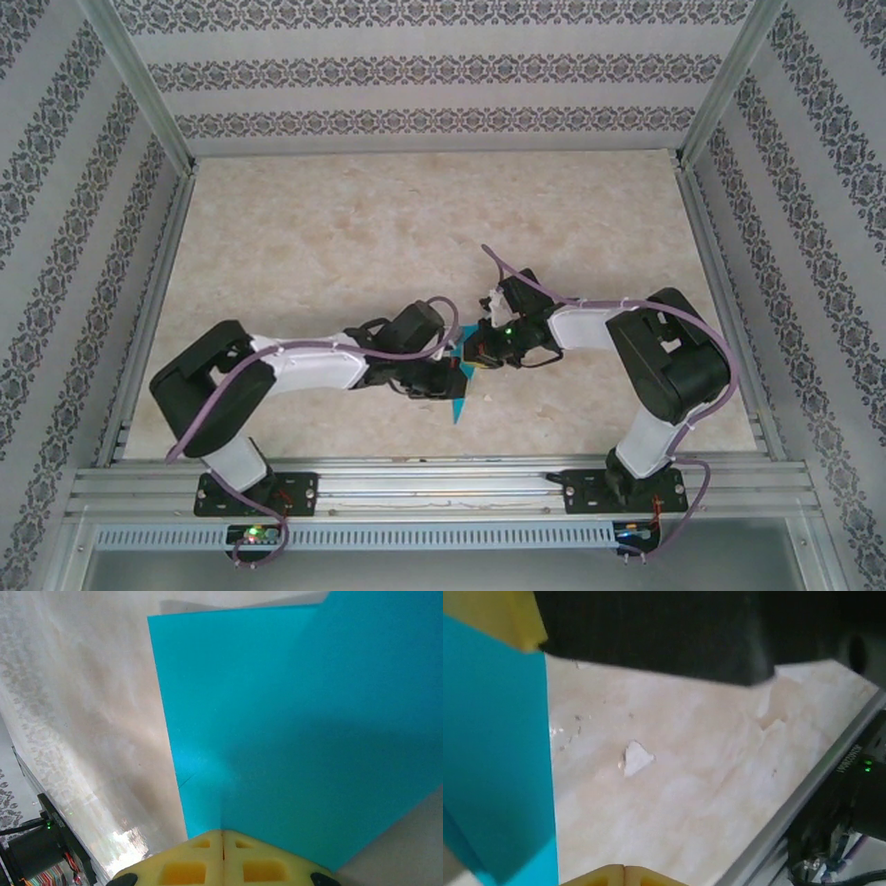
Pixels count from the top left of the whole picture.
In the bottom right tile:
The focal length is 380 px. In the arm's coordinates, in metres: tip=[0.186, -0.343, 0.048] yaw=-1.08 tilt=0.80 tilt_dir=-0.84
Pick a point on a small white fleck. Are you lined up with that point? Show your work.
Small white fleck: pixel (634, 758)
Spot straight below the gripper: (549, 837)
Gap right in the image ~ 0.037 m
Gap up in the image ~ 0.019 m
Image right, in the arm's axes = (cos(yaw), sin(yaw)) = (cos(-1.08), sin(-1.08)) = (0.471, -0.882)
Image up, in the arm's axes = (-sin(yaw), cos(yaw)) = (0.882, 0.471)
Move = gap right * image right + gap up * image up = 0.037 * (0.471, -0.882) + 0.019 * (0.882, 0.471) = (0.034, -0.024) m
Target = tip + move = (0.186, -0.343) + (0.034, -0.024) = (0.220, -0.367) m
Distance to move = sqrt(0.034**2 + (-0.024)**2) = 0.042 m
Lined up (within 0.02 m)? 0.042 >= 0.02, so no
